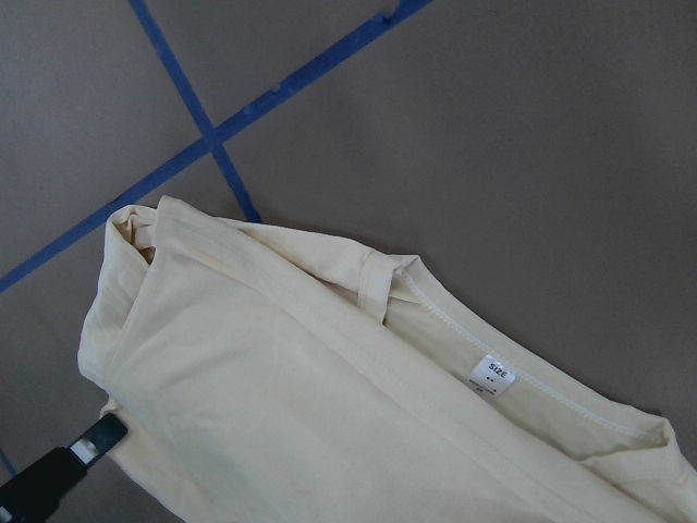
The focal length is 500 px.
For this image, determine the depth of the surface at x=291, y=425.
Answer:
13.3 in
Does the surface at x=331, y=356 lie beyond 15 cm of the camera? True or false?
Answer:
true
